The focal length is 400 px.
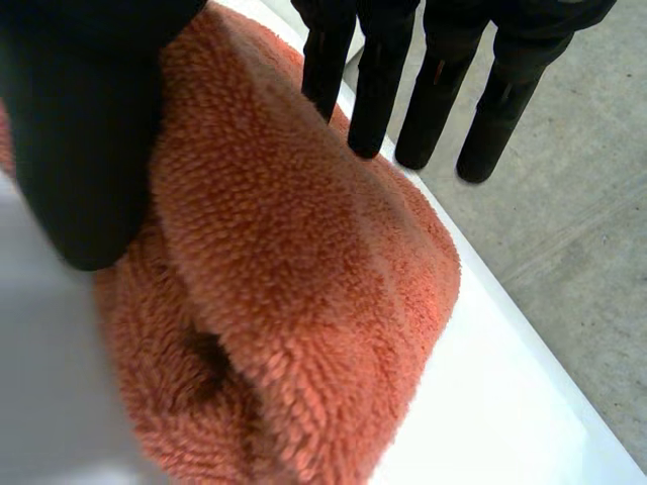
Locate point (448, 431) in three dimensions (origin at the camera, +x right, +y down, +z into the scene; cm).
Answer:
(6.0, 9.0, 18.5)

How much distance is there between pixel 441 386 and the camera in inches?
8.29

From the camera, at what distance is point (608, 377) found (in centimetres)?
51.8

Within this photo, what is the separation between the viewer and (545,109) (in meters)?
0.624

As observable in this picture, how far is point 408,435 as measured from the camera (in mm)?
161

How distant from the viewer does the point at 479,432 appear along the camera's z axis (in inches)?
8.15

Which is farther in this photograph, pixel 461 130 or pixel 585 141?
pixel 461 130

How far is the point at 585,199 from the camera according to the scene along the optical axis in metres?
0.569

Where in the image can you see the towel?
(304, 274)

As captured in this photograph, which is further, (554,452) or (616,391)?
(616,391)

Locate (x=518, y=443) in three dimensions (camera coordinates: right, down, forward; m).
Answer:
(0.119, 0.122, 0.236)

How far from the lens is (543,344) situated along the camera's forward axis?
559 mm

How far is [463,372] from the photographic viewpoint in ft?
0.809

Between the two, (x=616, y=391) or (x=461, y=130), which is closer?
(x=616, y=391)

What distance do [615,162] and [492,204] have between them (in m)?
0.171

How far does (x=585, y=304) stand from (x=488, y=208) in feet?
0.649

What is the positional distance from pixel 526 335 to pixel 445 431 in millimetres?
369

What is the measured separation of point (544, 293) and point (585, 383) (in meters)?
0.128
